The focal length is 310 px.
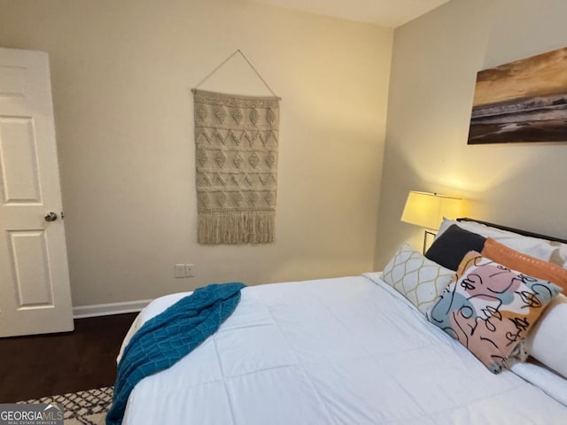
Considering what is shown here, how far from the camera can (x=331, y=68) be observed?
2.94m

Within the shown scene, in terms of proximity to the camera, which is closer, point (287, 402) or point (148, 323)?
point (287, 402)

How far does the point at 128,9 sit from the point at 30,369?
8.62 ft

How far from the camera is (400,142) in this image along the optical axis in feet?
9.82

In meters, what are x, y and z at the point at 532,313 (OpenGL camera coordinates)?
(0.99, -0.40, -1.25)

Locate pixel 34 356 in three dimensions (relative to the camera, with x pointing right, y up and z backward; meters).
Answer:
(-1.72, -0.99, -2.17)

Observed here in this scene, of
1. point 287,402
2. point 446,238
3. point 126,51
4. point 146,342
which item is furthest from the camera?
point 126,51

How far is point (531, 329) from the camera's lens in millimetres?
1293

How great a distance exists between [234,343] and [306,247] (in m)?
1.93

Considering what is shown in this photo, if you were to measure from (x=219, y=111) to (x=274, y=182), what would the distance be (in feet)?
2.59

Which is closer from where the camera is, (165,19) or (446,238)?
(446,238)

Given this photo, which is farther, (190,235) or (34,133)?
(190,235)

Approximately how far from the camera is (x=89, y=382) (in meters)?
1.94

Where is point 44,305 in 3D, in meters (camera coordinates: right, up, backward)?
(-1.83, -0.72, -2.40)

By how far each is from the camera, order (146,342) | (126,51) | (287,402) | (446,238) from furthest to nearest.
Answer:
1. (126,51)
2. (446,238)
3. (146,342)
4. (287,402)

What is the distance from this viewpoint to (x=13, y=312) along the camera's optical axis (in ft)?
7.70

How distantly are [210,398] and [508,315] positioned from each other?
3.92ft

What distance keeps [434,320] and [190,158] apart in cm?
218

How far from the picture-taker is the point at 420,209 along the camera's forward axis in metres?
2.39

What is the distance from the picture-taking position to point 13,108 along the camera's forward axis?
2.13m

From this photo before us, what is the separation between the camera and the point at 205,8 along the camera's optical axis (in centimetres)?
254

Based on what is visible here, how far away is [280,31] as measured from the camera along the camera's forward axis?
8.97ft

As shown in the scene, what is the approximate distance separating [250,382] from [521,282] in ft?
3.83
